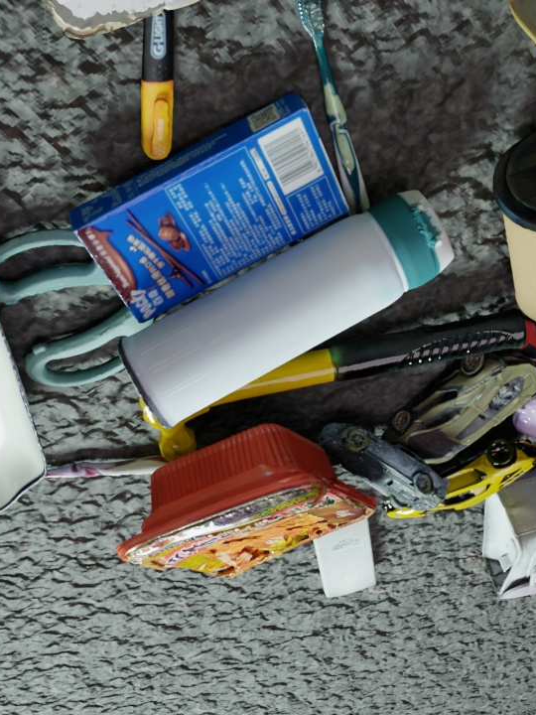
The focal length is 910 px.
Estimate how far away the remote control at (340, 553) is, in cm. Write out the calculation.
Edge pixels: (339, 528), (354, 592)
True size across the view: about 6.5 cm
Size in pixels = sqrt((354 - 339)^2 + (592 - 528)^2) = 66 px
Depth = focal length * true size / size in pixels = 910 * 6.5 / 66 = 89.6 cm
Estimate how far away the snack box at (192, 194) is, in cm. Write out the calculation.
Edge pixels: (100, 270), (325, 150)
True size across the view: about 16.0 cm
Size in pixels = sqrt((325 - 100)^2 + (270 - 150)^2) = 255 px
Depth = focal length * true size / size in pixels = 910 * 16.0 / 255 = 57.1 cm
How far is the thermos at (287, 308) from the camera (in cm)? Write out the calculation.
Edge pixels: (136, 389), (440, 221)
True size across the view: about 22.9 cm
Size in pixels = sqrt((440 - 136)^2 + (389 - 221)^2) = 347 px
Depth = focal length * true size / size in pixels = 910 * 22.9 / 347 = 60.1 cm
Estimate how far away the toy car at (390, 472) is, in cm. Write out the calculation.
Edge pixels: (328, 424), (438, 505)
True size across the view: about 11.7 cm
Size in pixels = sqrt((438 - 328)^2 + (505 - 424)^2) = 137 px
Depth = focal length * true size / size in pixels = 910 * 11.7 / 137 = 77.7 cm
